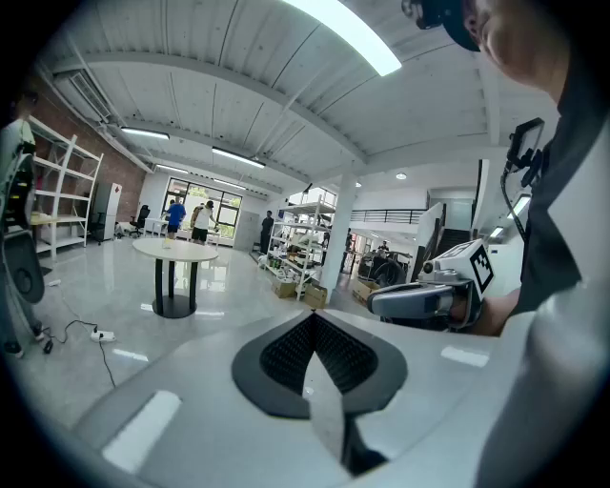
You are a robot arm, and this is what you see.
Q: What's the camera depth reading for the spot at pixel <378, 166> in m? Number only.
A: 2.27
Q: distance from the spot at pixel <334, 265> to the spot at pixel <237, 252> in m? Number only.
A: 4.92
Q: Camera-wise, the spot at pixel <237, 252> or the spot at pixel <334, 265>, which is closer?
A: spot at pixel <334, 265>
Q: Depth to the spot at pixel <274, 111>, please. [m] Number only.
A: 1.74
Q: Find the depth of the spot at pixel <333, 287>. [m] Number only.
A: 2.82
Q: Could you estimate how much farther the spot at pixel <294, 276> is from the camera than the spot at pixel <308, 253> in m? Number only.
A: 0.45
